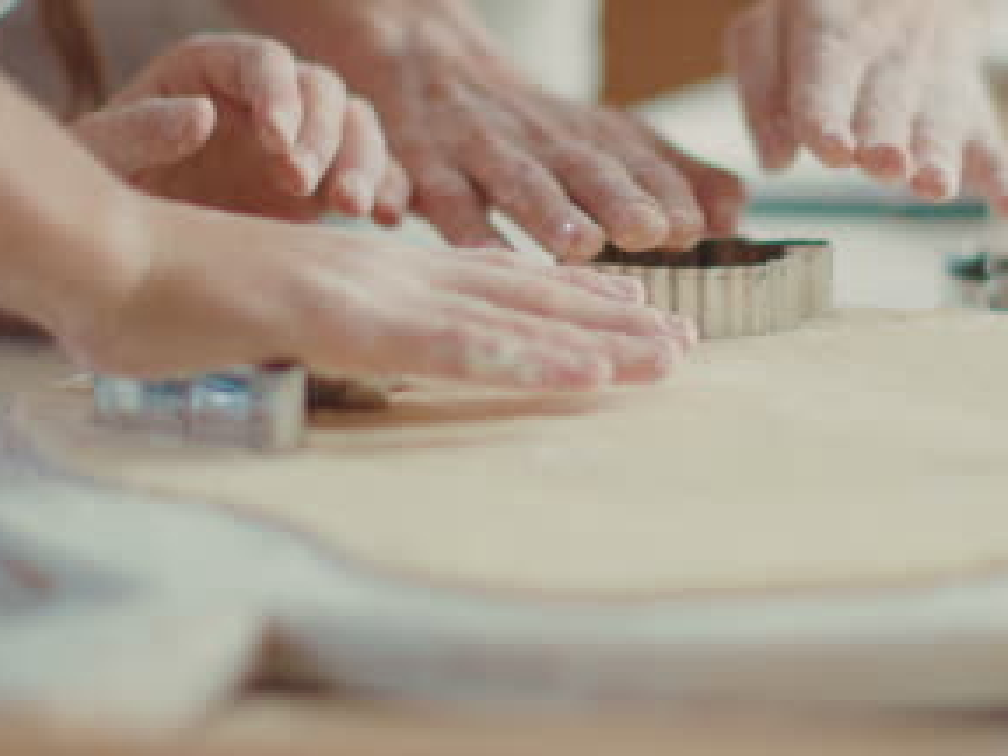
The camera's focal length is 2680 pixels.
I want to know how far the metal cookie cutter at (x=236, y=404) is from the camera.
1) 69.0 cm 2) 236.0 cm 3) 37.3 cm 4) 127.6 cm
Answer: 1
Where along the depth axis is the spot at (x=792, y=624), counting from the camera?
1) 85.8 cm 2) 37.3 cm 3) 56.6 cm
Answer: 3
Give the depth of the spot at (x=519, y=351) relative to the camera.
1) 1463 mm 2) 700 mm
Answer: 2
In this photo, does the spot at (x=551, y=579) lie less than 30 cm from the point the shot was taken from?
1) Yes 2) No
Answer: 2
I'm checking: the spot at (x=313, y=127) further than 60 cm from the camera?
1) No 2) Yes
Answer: 2
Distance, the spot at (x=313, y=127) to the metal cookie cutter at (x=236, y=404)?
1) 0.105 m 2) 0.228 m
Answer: 2
